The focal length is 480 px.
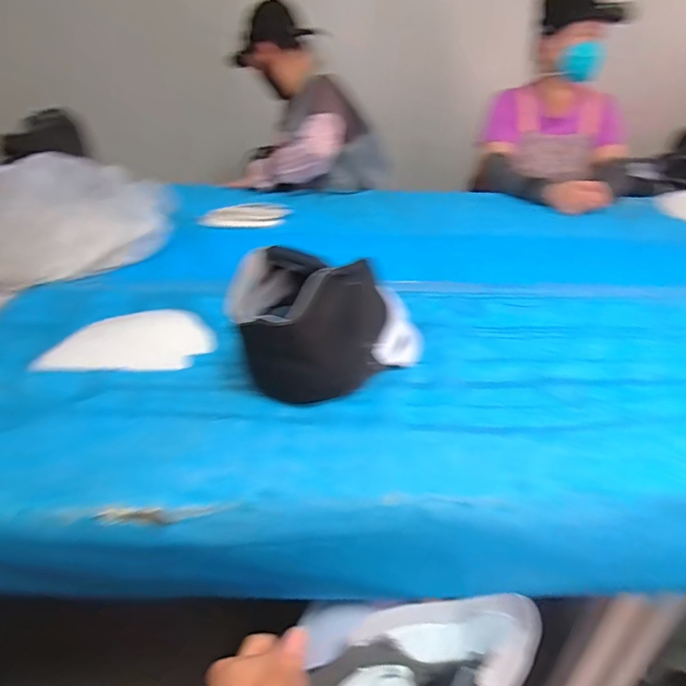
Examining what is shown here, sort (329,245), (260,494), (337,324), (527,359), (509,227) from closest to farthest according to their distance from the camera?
(260,494) → (337,324) → (527,359) → (329,245) → (509,227)

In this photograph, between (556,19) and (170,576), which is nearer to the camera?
(170,576)

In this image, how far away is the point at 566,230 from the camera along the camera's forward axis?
121.4cm

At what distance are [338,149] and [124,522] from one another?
1148mm

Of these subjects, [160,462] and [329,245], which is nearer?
[160,462]

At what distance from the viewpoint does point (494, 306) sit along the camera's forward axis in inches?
33.50

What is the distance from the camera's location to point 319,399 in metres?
0.594

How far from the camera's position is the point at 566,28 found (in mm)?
1488

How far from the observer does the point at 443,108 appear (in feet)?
5.712

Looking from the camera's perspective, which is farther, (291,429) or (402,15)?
(402,15)

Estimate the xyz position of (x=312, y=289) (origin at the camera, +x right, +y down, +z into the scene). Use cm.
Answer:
(-3.2, -5.9, 53.5)

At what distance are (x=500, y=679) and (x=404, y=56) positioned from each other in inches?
69.73

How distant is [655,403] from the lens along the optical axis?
61.0cm

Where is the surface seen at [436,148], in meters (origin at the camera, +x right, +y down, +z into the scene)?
(0.361, -0.742, 1.828)

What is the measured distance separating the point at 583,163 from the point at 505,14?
0.555m

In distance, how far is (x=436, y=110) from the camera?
1753mm

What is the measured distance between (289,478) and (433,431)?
174 mm

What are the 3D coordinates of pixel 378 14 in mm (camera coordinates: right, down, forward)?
(115, -1045, 1525)

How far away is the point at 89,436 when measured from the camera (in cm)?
54.9

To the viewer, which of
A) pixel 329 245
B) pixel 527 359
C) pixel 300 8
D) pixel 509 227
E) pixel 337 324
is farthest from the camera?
pixel 300 8

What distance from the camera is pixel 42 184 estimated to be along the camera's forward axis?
872 mm

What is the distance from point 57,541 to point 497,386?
1.727 feet

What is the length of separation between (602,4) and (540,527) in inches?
63.57
